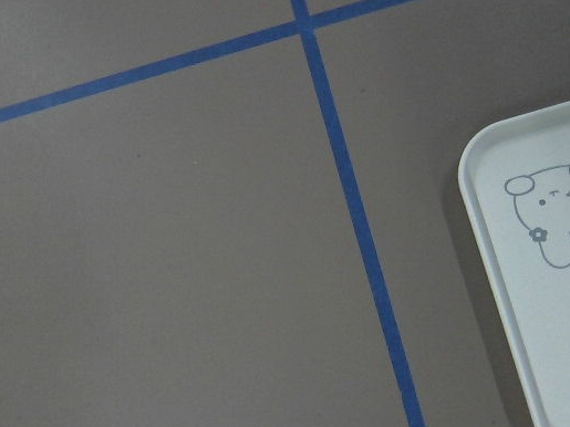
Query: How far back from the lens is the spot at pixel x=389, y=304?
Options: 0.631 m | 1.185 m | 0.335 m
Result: 0.335 m
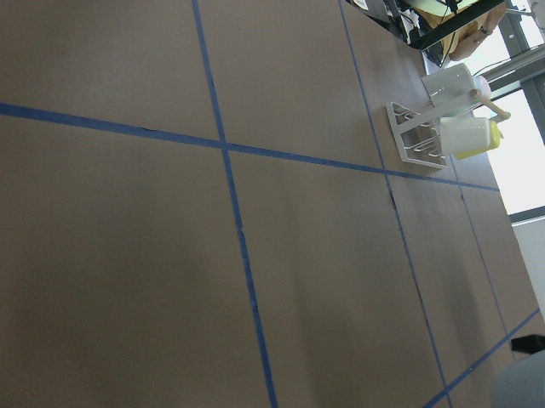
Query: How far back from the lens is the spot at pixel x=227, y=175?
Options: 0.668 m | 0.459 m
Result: 0.459 m
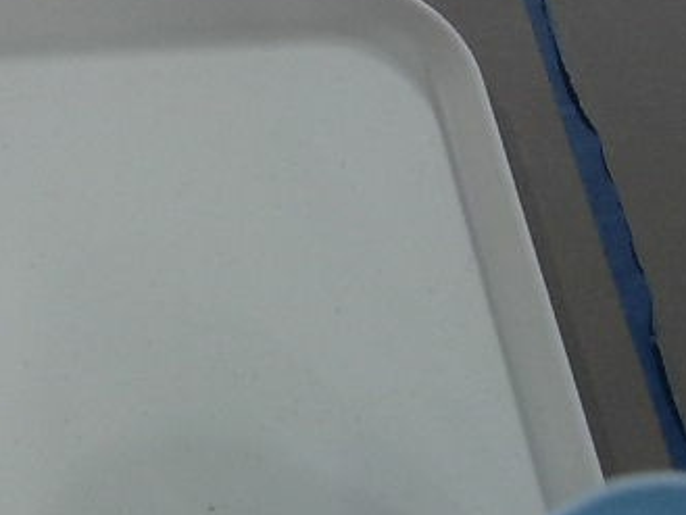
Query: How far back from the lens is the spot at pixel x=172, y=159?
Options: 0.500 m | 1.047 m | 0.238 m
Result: 0.238 m
